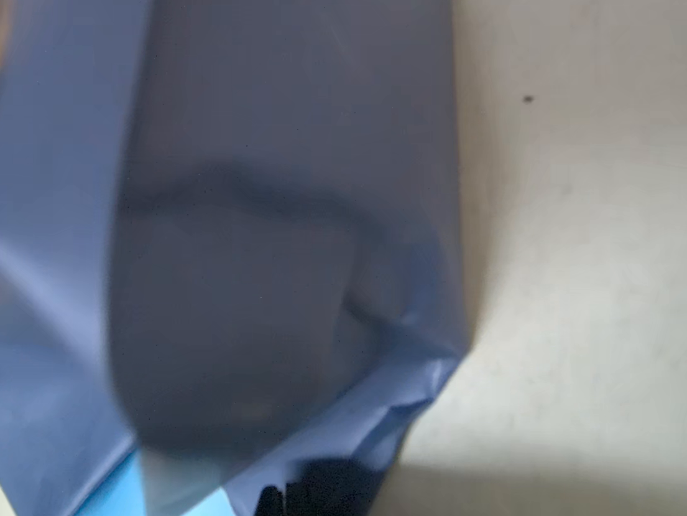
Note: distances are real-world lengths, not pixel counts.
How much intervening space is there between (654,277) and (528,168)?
0.084ft

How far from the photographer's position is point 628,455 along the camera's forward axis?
0.217 ft

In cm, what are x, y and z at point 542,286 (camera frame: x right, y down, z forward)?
(3.3, 0.5, 7.7)

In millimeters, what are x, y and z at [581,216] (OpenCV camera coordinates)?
(38, -6, 75)

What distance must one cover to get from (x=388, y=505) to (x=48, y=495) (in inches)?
4.77

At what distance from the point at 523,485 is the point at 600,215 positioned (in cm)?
4.3

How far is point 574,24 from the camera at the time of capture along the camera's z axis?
8.3 centimetres

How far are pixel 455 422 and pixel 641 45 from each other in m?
0.07

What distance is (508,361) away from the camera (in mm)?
79

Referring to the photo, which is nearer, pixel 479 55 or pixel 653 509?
pixel 653 509

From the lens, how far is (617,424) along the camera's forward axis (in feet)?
0.22

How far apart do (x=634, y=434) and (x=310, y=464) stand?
5.6 centimetres

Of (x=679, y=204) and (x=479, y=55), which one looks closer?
(x=679, y=204)

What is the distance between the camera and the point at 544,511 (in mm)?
71

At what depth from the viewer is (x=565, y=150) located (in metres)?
0.08

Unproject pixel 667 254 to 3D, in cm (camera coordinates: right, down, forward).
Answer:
(4.5, 0.0, 6.7)

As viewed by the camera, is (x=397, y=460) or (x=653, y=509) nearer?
(x=653, y=509)

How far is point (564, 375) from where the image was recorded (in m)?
0.07

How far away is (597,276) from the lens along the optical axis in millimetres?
72

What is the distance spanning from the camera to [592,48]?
80 mm

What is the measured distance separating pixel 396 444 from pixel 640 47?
77 millimetres
